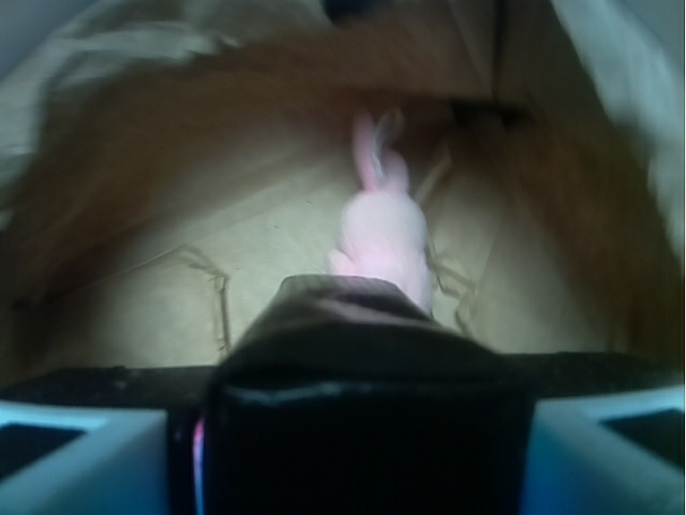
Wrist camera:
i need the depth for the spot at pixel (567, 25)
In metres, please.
0.064 m
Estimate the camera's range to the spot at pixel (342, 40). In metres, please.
0.118 m
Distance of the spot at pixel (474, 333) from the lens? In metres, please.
0.159 m
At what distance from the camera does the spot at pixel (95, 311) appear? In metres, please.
0.171 m
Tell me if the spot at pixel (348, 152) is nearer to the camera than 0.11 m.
no
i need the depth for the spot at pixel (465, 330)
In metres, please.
0.160 m
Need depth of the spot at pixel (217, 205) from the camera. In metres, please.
0.178 m
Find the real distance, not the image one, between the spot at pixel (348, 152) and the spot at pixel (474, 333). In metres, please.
0.106 m
